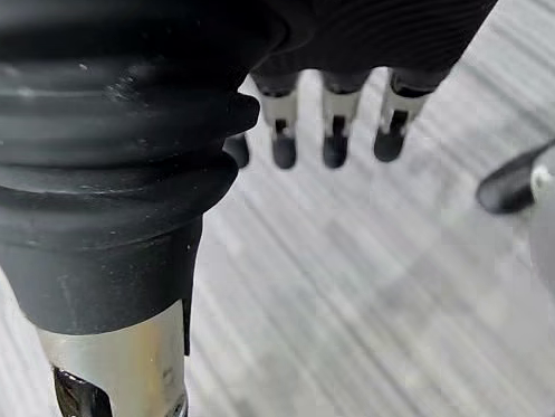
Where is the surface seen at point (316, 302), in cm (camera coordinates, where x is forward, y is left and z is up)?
(58.3, -6.8, -16.2)

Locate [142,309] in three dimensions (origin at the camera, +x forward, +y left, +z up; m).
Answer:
(0.069, 0.027, -0.020)

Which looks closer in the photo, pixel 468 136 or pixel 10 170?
pixel 10 170

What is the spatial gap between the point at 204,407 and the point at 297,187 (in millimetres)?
467

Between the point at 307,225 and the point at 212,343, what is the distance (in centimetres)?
30.2

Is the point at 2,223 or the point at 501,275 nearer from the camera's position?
the point at 2,223

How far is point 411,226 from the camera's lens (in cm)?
53.1

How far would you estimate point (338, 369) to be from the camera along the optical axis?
1.862 feet

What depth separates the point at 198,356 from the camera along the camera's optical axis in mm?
675

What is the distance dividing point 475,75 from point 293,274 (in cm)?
43.6

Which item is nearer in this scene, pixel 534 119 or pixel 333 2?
pixel 333 2

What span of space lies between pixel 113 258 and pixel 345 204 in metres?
0.526

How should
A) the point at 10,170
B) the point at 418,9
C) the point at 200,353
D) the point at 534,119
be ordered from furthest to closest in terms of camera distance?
the point at 200,353
the point at 534,119
the point at 418,9
the point at 10,170

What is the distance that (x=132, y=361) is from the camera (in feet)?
0.239

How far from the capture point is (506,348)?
0.484 metres

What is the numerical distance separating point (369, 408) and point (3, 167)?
2.057 ft

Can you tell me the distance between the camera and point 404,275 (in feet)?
1.749

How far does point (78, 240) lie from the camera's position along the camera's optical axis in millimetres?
55

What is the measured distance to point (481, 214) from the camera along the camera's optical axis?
0.499 m

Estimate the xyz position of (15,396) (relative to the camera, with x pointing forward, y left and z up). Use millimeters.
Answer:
(923, 702, -502)

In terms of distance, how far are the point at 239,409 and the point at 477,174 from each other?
0.585 metres

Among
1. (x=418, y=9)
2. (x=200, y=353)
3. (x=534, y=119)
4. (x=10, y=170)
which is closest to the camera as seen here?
(x=10, y=170)

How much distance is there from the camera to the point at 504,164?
0.490 meters
